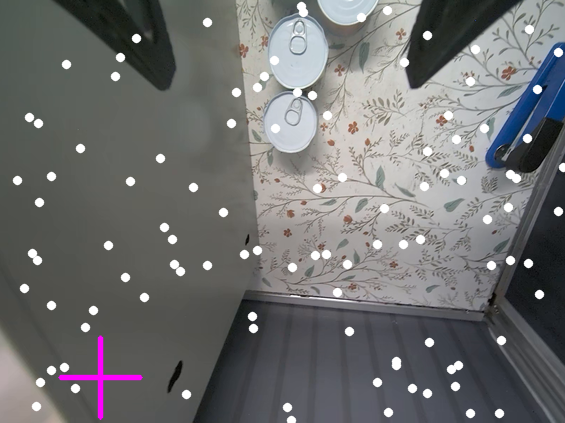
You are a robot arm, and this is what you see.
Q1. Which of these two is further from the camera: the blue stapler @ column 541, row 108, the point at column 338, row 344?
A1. Farther: the point at column 338, row 344

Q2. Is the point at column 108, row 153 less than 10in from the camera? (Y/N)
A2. Y

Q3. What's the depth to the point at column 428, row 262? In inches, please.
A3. Somewhere near 17in.

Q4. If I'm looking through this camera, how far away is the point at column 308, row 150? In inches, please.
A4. About 16in from the camera.

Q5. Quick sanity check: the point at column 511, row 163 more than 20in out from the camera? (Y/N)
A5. N

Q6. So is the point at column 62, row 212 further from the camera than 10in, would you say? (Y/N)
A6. N

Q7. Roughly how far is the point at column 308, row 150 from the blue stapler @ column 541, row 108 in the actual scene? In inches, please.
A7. Approximately 12in.

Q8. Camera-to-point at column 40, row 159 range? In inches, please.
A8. It's roughly 4in from the lens.

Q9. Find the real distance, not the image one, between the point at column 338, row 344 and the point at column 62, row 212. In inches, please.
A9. Close to 19in.

